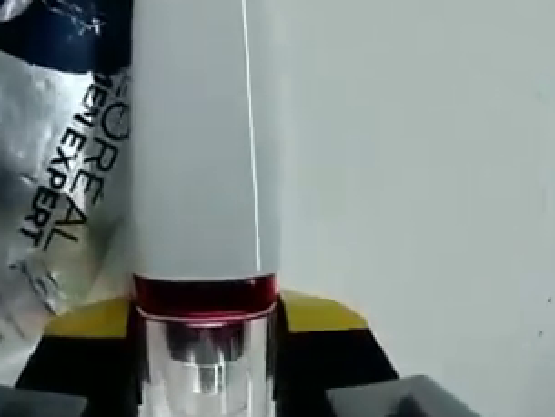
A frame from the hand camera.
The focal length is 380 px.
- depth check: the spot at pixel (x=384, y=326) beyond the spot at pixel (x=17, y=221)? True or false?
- True
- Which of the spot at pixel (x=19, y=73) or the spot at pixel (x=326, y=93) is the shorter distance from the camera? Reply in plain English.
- The spot at pixel (x=19, y=73) is closest.
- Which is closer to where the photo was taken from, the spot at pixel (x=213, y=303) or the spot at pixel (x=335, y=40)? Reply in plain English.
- The spot at pixel (x=213, y=303) is closer to the camera.
